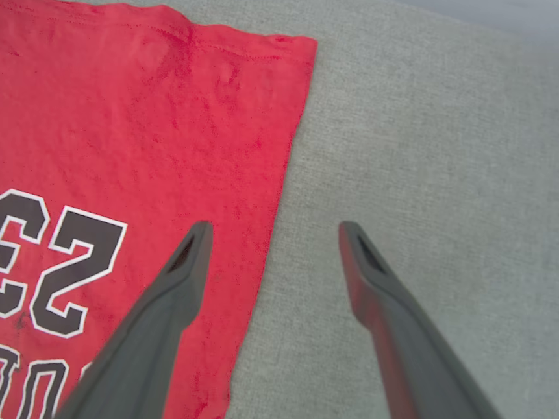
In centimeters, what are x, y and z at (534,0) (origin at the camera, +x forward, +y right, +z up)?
(34.3, 28.4, 23.2)

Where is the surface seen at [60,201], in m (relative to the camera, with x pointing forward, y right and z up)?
(0.200, -0.144, 0.005)

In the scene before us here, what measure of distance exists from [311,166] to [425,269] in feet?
0.330

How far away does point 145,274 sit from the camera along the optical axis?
0.197 m

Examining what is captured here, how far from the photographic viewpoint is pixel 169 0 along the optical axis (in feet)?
0.738

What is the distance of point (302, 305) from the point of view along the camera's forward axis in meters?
0.201

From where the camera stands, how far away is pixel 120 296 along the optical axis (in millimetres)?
196

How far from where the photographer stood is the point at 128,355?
6.0 cm

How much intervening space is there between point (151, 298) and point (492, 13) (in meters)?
0.488

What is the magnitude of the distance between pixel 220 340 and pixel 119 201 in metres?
0.111

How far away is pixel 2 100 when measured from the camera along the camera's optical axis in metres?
0.206

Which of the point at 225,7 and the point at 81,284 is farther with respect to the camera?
the point at 225,7

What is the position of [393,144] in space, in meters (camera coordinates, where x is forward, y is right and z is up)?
(0.216, 0.077, 0.044)

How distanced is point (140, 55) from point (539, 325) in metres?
0.331

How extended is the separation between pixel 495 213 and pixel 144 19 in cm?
28.0

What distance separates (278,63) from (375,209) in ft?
0.396

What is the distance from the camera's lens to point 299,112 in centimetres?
21.4

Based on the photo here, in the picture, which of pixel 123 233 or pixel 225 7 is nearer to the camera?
pixel 123 233

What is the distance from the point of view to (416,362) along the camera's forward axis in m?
0.064

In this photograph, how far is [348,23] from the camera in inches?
9.02
